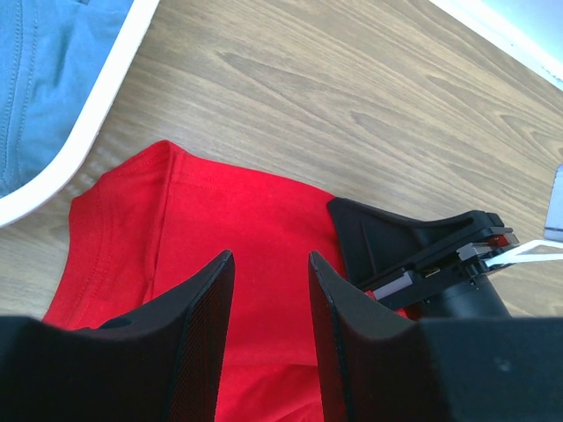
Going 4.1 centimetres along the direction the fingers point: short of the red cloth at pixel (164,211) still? yes
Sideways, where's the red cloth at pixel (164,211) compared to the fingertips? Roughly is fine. Roughly 8 centimetres left for the red cloth at pixel (164,211).
